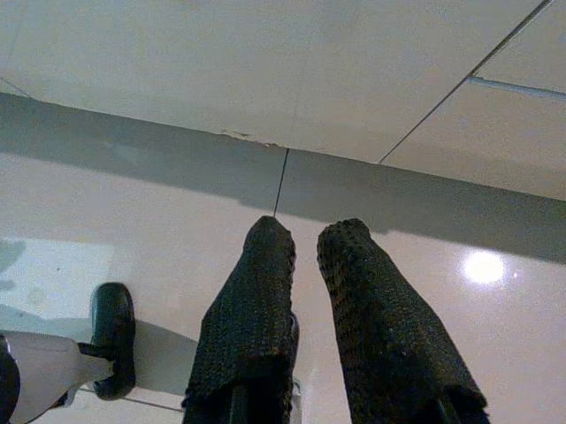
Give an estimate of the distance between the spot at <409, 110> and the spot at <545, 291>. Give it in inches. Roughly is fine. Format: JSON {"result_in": 20}
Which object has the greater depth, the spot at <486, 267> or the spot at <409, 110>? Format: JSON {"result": "spot at <486, 267>"}
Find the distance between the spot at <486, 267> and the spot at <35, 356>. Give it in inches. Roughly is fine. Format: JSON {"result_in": 28}
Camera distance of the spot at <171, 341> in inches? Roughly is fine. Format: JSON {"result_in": 25}
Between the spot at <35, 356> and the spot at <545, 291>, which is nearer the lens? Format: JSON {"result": "spot at <35, 356>"}
